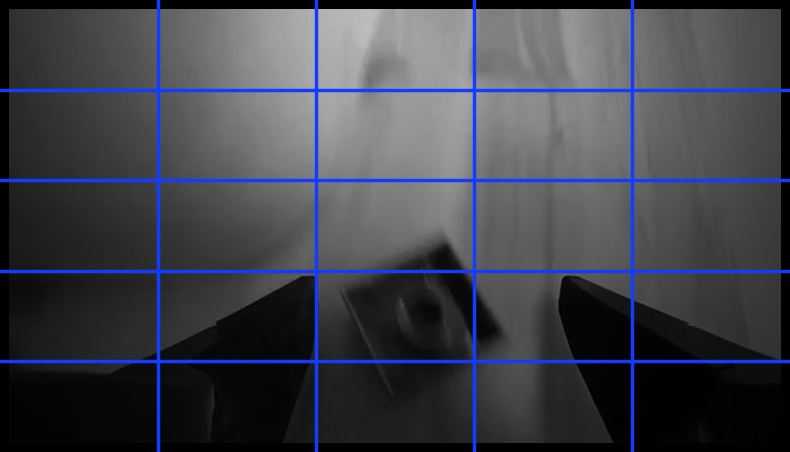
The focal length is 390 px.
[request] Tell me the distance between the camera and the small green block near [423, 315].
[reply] ~0.102 m
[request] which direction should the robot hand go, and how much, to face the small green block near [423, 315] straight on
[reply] 0.005 m left, 0.002 m down
